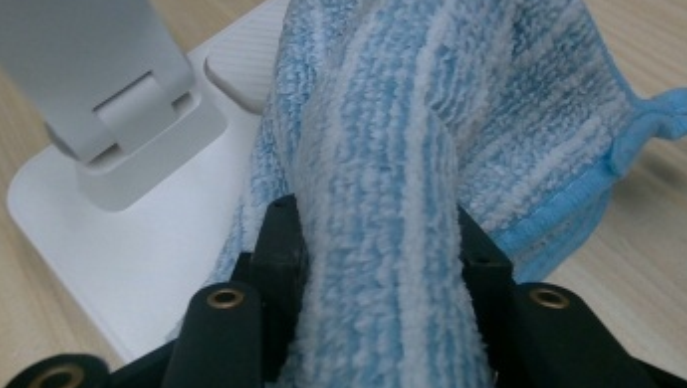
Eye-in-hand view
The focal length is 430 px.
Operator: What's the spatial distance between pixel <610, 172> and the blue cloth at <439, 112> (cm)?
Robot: 6.4cm
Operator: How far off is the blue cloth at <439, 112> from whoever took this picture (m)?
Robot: 0.080m
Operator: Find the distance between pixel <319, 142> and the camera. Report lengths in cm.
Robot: 7.6cm
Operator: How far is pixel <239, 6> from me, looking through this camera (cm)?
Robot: 19.4cm
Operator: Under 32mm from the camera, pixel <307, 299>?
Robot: no
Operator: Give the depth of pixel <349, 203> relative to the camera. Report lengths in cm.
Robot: 6.8cm
